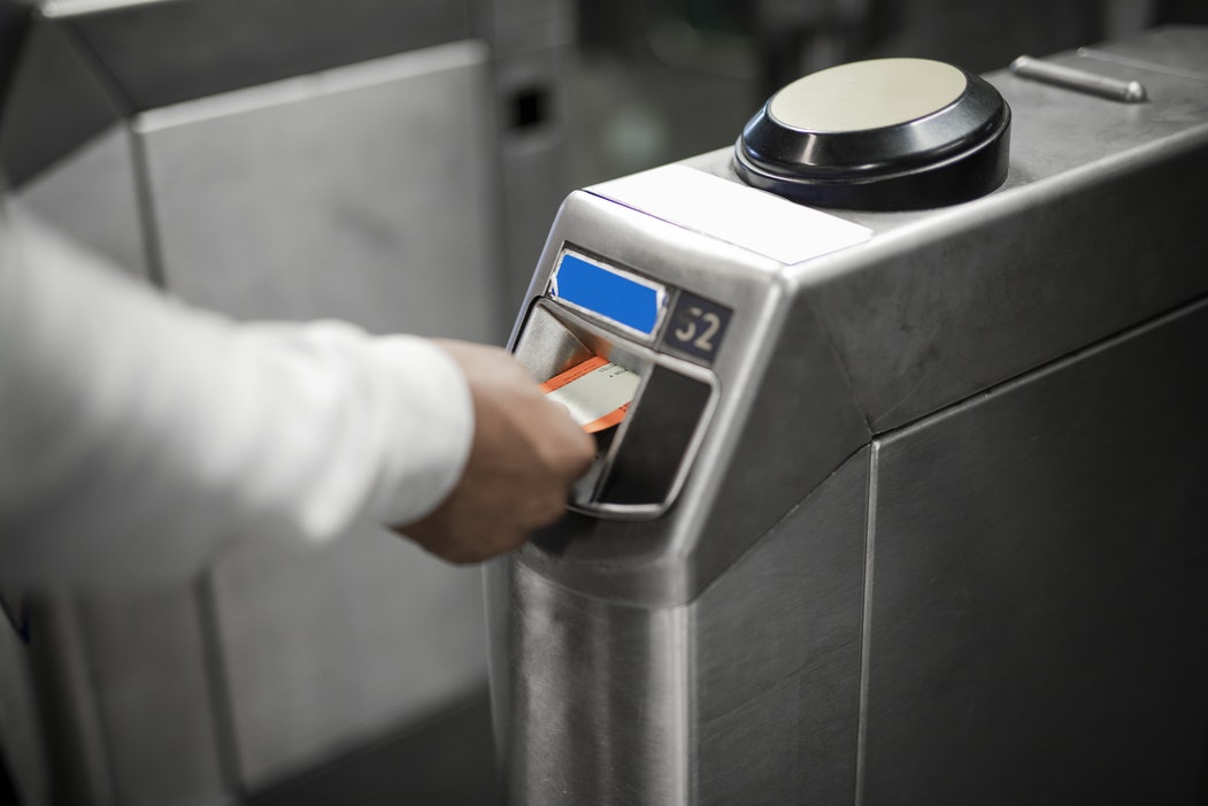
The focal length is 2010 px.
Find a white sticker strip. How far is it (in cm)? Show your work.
Pixel: (735, 213)
Edges: (587, 189), (870, 237)
Span in the image = sqrt((870 - 587)^2 + (237 - 189)^2) = 287 px
True span ≈ 15.5 cm
Depth = focal length * true span / span in the image = 2010 * 15.5 / 287 = 108.6 cm
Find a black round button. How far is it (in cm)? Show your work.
Pixel: (879, 137)
Edges: (735, 146), (1010, 129)
Span in the image = sqrt((1010 - 735)^2 + (146 - 129)^2) = 276 px
True span ≈ 15.0 cm
Depth = focal length * true span / span in the image = 2010 * 15.0 / 276 = 109.2 cm
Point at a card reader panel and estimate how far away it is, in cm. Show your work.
Pixel: (654, 408)
Edges: (564, 252), (668, 505)
Span in the image = sqrt((668 - 564)^2 + (505 - 252)^2) = 274 px
True span ≈ 14.4 cm
Depth = focal length * true span / span in the image = 2010 * 14.4 / 274 = 105.6 cm
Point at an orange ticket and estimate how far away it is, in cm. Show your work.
Pixel: (594, 393)
Edges: (541, 390), (636, 393)
Span in the image = sqrt((636 - 541)^2 + (393 - 390)^2) = 95 px
True span ≈ 5.1 cm
Depth = focal length * true span / span in the image = 2010 * 5.1 / 95 = 107.9 cm
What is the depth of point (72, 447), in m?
0.91
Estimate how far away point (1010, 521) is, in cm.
114.9
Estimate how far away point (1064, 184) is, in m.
1.09
